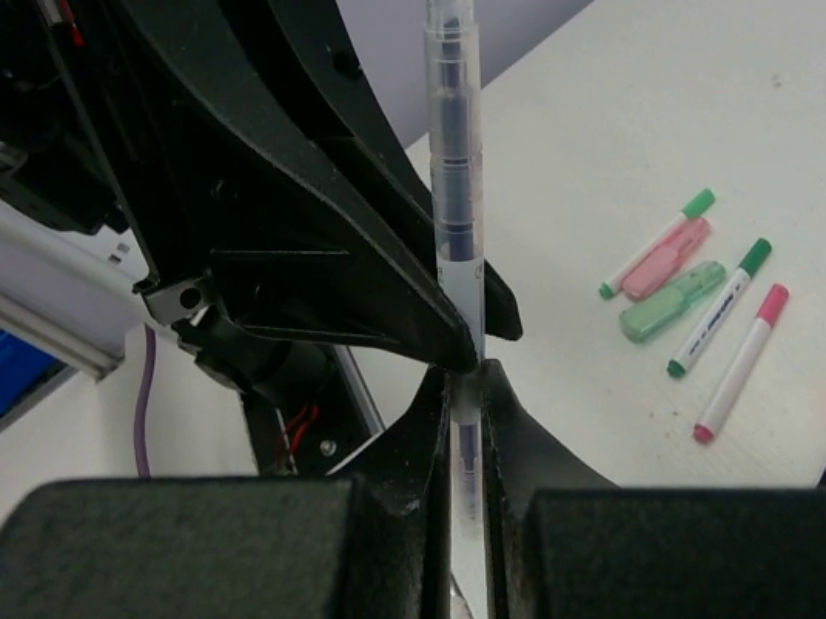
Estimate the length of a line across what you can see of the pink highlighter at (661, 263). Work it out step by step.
Real span ≈ 8.7 cm
Edge pixels: (628, 297), (705, 220)
Apparent span = sqrt((705 - 628)^2 + (297 - 220)^2) = 109 px
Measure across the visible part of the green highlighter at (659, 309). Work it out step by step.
Real span ≈ 8.7 cm
Edge pixels: (625, 332), (724, 268)
Apparent span = sqrt((724 - 625)^2 + (332 - 268)^2) = 118 px
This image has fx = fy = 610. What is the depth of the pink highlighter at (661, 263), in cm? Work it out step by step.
Depth = focal length * real span / apparent span = 610 * 8.7 / 109 = 48.7 cm
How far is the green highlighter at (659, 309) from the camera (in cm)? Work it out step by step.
Depth = focal length * real span / apparent span = 610 * 8.7 / 118 = 45.0 cm
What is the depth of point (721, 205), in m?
0.487
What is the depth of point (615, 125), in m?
0.601
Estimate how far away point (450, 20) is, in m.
0.100
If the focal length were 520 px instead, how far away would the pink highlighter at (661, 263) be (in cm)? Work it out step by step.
Depth = focal length * real span / apparent span = 520 * 8.7 / 109 = 41.5 cm
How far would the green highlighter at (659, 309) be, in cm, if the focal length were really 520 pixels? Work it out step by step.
Depth = focal length * real span / apparent span = 520 * 8.7 / 118 = 38.3 cm
